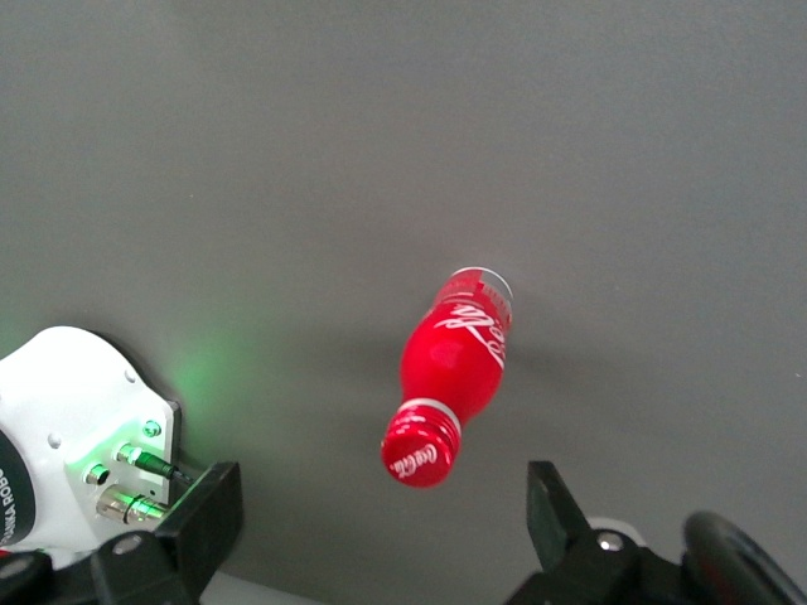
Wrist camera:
### Camera-to-bottle range?
The depth is 21.3 cm.

### Camera view: the bottle left or right of the gripper?
Right for the bottle.

### From the gripper's perspective, how far above or below its aim is the bottle?
Jog 2.0 cm up.

